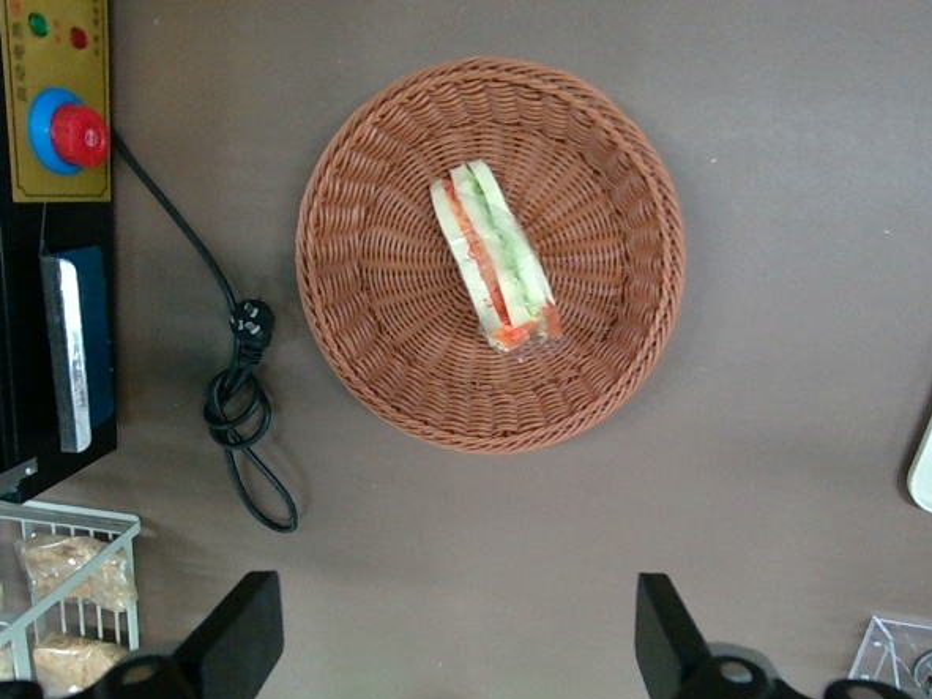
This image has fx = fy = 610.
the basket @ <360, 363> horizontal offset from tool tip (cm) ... left: 11
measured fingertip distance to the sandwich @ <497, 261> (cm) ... 29
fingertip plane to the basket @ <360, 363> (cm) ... 35
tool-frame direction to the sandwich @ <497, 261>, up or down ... up
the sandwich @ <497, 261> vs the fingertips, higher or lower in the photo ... higher
